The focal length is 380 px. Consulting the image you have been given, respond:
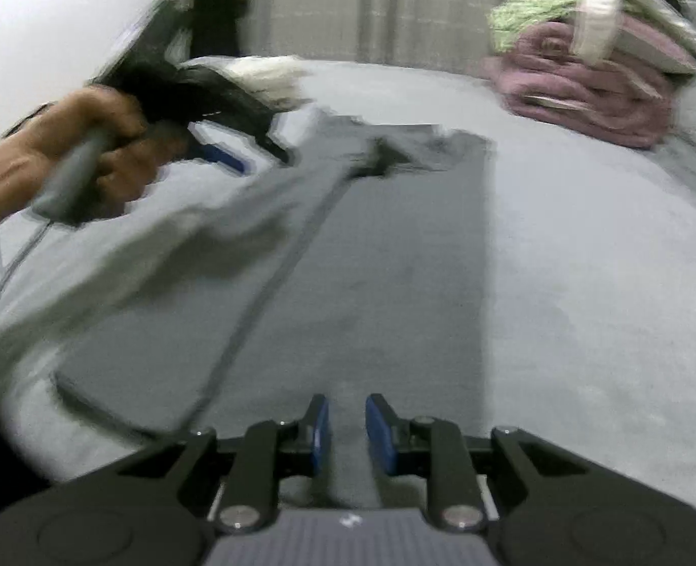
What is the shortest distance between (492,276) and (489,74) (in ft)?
4.02

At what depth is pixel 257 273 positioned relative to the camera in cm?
27.0

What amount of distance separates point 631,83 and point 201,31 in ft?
8.41

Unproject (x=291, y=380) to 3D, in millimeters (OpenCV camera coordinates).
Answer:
(-31, 53, 198)

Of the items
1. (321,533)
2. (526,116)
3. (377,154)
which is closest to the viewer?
(321,533)

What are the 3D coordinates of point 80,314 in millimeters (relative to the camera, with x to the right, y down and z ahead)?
(-204, 19, 235)

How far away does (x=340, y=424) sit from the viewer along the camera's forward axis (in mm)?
178

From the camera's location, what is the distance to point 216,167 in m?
0.45

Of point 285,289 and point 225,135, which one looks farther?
point 225,135

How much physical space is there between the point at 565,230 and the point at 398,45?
2353 mm

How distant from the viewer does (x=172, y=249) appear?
302 millimetres

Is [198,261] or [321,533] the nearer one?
[321,533]

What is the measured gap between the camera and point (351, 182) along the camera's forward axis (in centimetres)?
39.3

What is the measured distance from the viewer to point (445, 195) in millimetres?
388

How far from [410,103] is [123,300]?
0.75 meters

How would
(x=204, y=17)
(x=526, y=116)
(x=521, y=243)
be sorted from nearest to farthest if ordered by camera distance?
1. (x=521, y=243)
2. (x=526, y=116)
3. (x=204, y=17)

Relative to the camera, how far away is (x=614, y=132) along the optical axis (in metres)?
0.80

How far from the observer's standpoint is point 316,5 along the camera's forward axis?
206.7cm

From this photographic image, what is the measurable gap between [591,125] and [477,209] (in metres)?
0.78

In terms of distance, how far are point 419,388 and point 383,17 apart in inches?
102.24

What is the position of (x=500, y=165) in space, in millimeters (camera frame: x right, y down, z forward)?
(218, -172, 496)

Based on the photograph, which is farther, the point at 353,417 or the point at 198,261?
the point at 198,261

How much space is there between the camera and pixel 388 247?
0.30 meters
